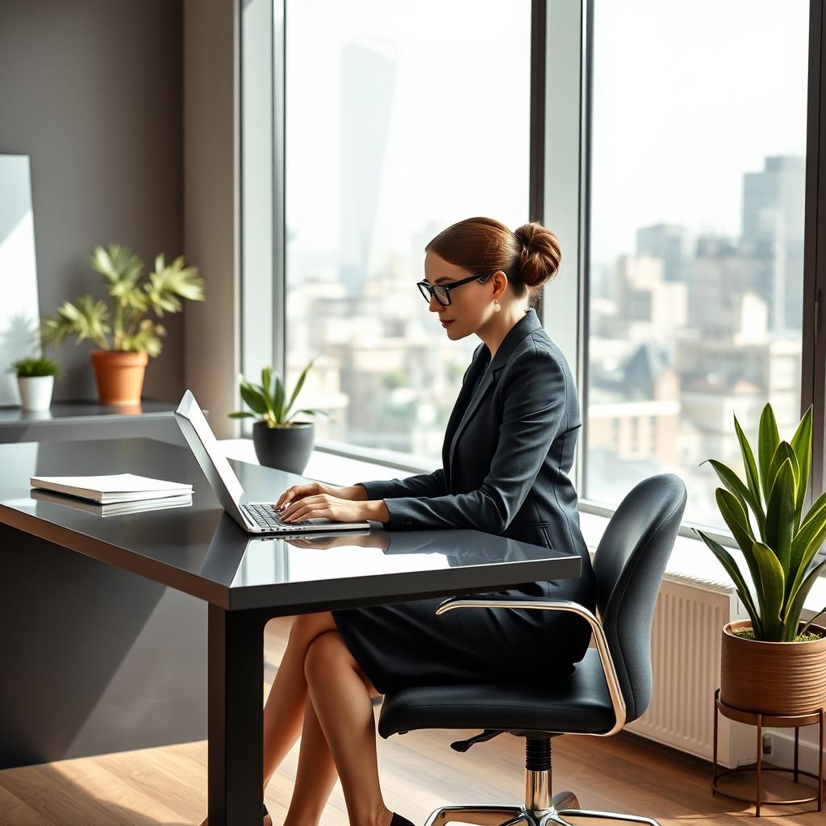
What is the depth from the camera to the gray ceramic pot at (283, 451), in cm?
470.3
